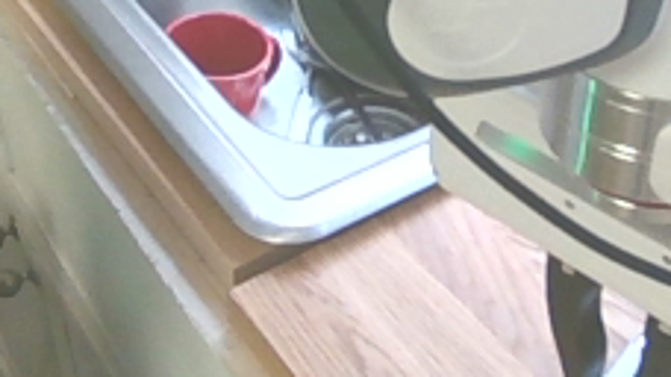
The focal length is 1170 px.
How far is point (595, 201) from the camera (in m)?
0.455
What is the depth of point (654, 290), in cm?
45.0
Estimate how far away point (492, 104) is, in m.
0.473
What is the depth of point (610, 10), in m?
0.336
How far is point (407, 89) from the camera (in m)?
0.355
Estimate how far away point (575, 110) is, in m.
0.404
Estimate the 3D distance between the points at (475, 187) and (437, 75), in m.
0.176
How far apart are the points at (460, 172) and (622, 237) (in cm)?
8.2
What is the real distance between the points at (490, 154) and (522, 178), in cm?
1.7
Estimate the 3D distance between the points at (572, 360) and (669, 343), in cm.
6.3
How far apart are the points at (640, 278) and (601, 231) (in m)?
0.023
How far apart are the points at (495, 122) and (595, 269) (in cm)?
7.1
